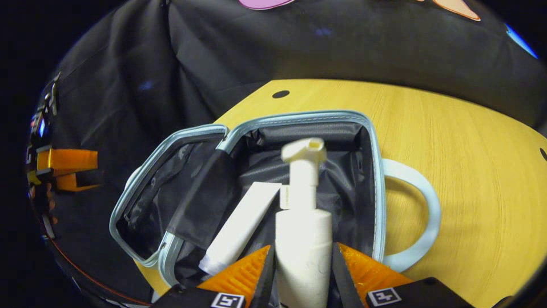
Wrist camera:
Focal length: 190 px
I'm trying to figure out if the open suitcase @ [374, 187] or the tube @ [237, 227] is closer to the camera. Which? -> That's the open suitcase.
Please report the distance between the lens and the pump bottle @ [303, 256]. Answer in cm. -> Roughly 9.9 cm from the viewpoint.
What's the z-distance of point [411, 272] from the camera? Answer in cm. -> Maybe 12.2 cm.
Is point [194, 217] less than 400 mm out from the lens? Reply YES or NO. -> YES.
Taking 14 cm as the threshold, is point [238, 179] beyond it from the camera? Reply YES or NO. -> YES.
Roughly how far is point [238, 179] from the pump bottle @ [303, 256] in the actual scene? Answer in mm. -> Straight line: 222 mm.
